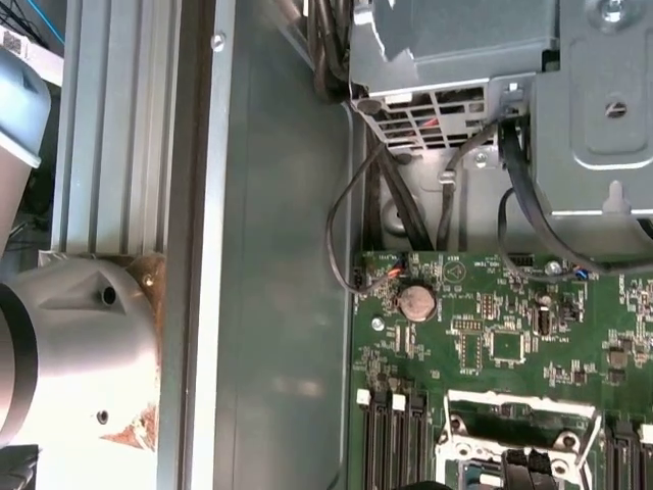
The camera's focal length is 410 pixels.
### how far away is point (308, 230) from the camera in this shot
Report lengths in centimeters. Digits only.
19.3

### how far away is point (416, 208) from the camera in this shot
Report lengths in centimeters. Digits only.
24.4

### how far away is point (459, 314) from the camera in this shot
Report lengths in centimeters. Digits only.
22.8

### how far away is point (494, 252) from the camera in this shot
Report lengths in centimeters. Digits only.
22.7

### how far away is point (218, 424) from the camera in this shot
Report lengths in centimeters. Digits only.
12.4

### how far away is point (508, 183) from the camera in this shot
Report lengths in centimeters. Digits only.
23.3

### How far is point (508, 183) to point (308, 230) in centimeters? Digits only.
12.5

